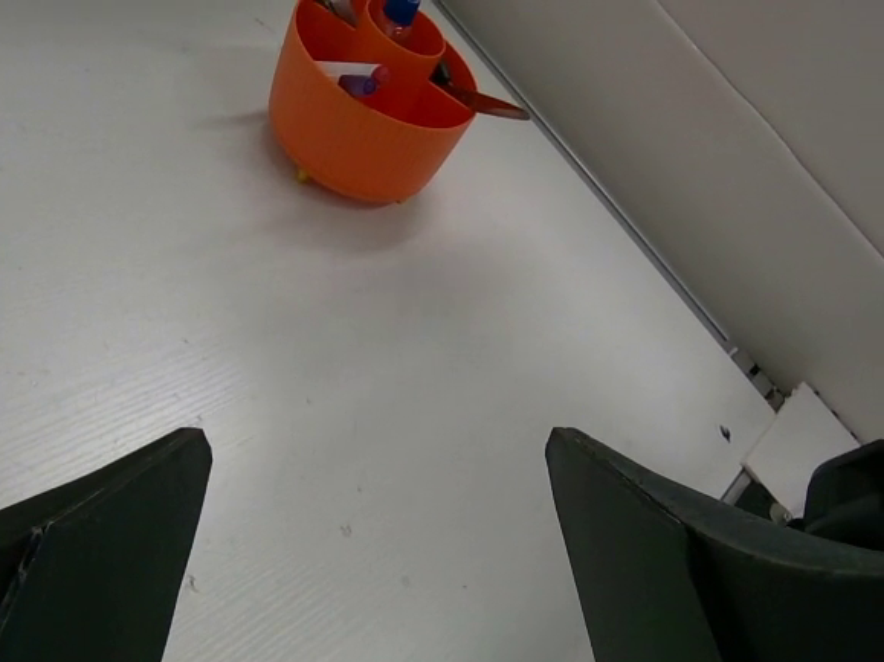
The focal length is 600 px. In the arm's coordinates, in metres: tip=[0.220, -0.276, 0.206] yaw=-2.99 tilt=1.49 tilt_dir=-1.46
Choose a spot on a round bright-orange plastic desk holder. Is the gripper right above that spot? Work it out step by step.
Round bright-orange plastic desk holder: at (358, 145)
Spot straight below the gripper: (225, 605)
Offset right in the picture ~ 0.031 m
Offset up in the picture ~ 0.292 m
Picture right, in the arm's axes = (cos(yaw), sin(yaw)) = (cos(-2.99), sin(-2.99)) = (-0.989, -0.151)
Picture up, in the arm's axes = (-sin(yaw), cos(yaw)) = (0.151, -0.989)
Move = offset right * picture right + offset up * picture up = 0.031 * (-0.989, -0.151) + 0.292 * (0.151, -0.989) = (0.013, -0.293) m
Target = tip + move = (0.220, -0.276) + (0.013, -0.293) = (0.233, -0.569) m
Distance to move = sqrt(0.013**2 + (-0.293)**2) = 0.293 m
Lined up (within 0.02 m)? 0.293 >= 0.02, so no
